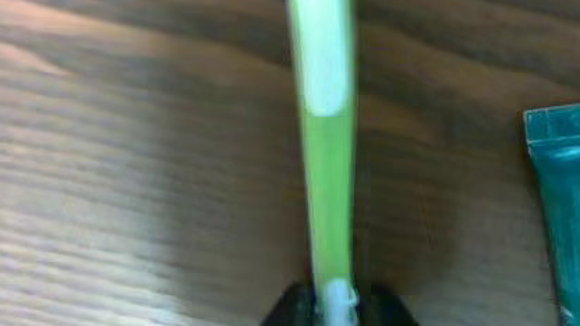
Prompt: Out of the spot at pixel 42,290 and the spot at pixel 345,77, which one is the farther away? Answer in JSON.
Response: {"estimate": "spot at pixel 42,290"}

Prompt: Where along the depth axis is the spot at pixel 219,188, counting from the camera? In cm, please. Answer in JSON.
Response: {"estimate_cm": 10}

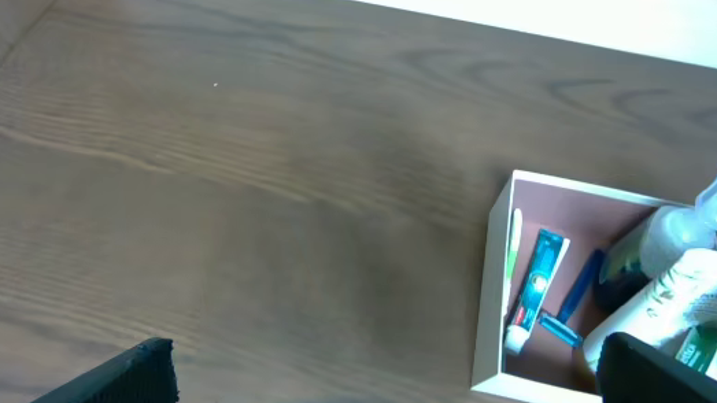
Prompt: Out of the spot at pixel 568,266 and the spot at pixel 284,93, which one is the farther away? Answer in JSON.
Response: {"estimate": "spot at pixel 284,93"}

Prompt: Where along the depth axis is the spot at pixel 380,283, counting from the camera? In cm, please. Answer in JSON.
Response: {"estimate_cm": 46}

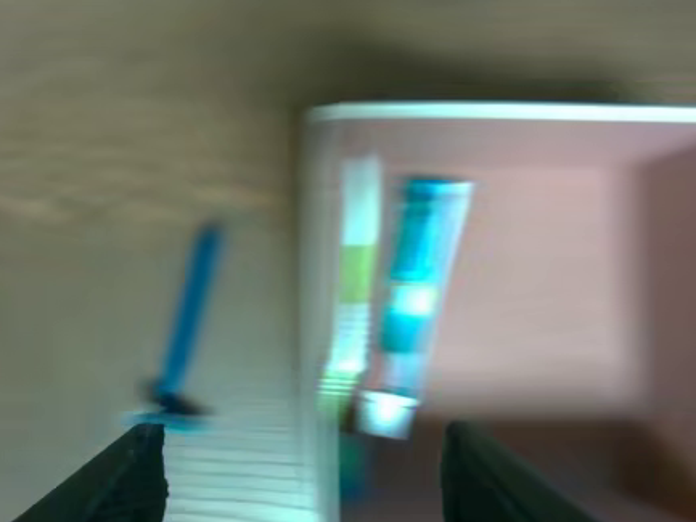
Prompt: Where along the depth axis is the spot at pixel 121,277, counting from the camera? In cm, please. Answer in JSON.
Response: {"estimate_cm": 28}

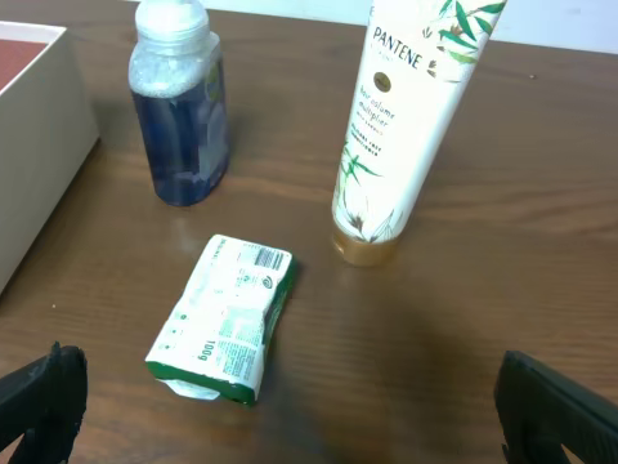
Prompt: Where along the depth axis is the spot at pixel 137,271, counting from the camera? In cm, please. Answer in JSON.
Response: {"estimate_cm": 26}

